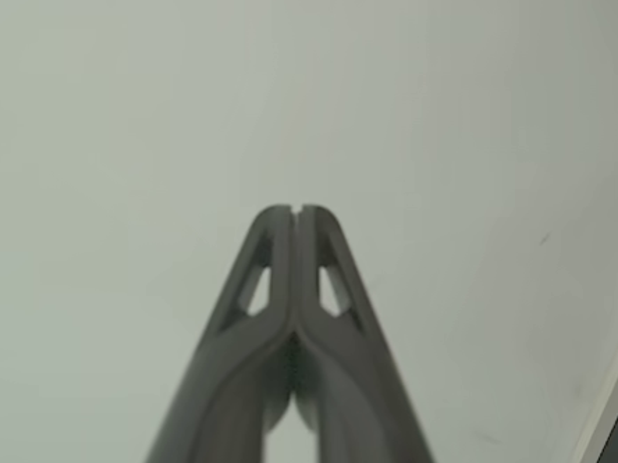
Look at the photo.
The surface at (227,202) vs the surface at (141,399): is the first one nearer the camera? Answer yes or no. Answer: yes
Estimate depth: the surface at (149,173). Use inches. Answer: 24.1 inches
Depth-wise, which is further back, the surface at (226,7) or the surface at (49,324)? Answer: the surface at (49,324)
Camera distance of the surface at (593,145), in inches? Answer: 24.4 inches
what is distance of the surface at (89,93) to the camera
Use inches. Answer: 22.5 inches
How far do you reckon the surface at (141,399) is from the surface at (149,173), in inches? Answer: 11.0 inches
